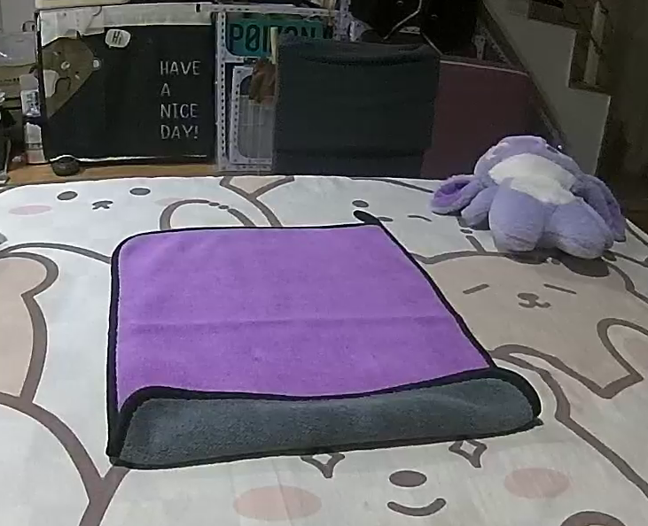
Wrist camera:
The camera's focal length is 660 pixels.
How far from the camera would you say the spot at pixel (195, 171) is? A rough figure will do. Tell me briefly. The z-distance from the camera to the spot at pixel (195, 171) is 92 inches.
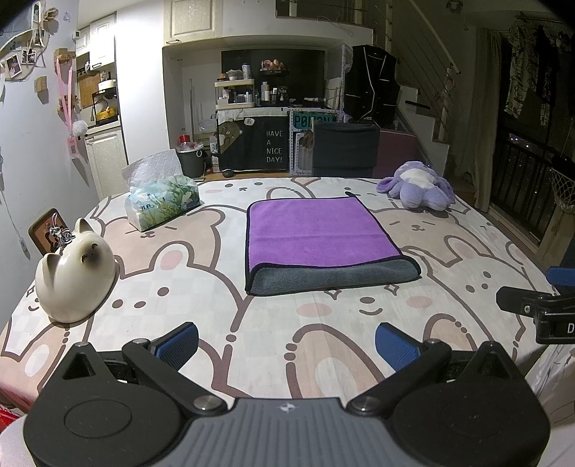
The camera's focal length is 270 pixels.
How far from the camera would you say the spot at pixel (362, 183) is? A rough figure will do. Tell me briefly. The z-distance from the camera to the spot at pixel (362, 183) is 31 inches.
